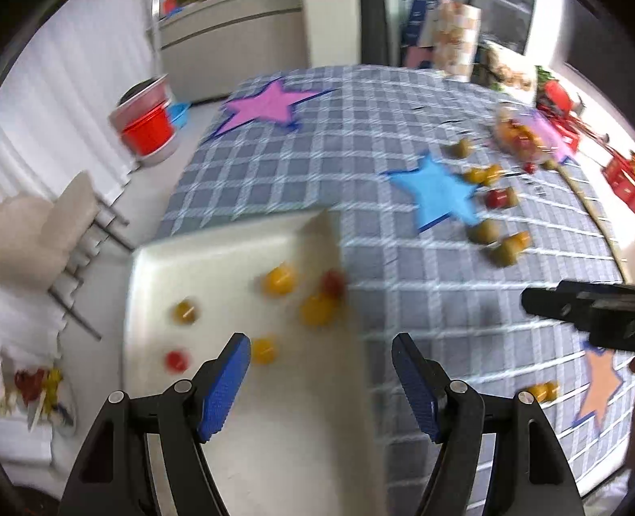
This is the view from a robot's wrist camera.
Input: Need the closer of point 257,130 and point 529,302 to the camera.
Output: point 529,302
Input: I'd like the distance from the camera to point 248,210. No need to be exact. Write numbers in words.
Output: ten inches
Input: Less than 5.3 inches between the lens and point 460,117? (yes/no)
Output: no
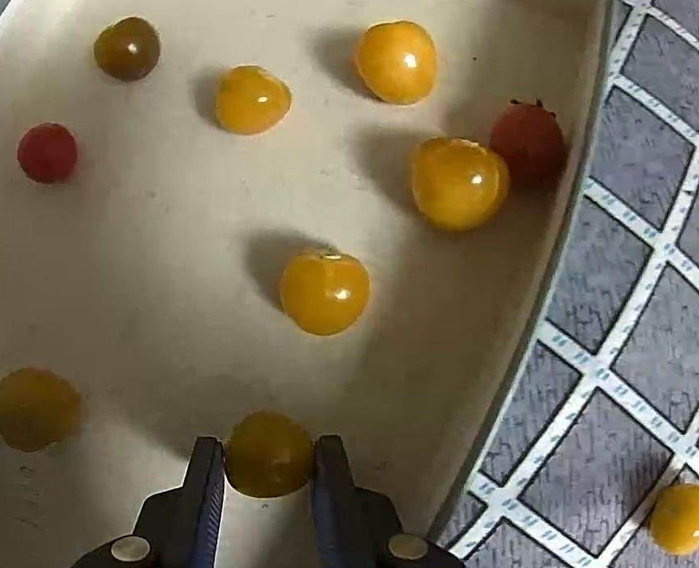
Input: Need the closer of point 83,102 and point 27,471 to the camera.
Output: point 27,471
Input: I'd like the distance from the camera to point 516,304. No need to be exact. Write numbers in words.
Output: five inches
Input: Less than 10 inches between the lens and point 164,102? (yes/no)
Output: yes
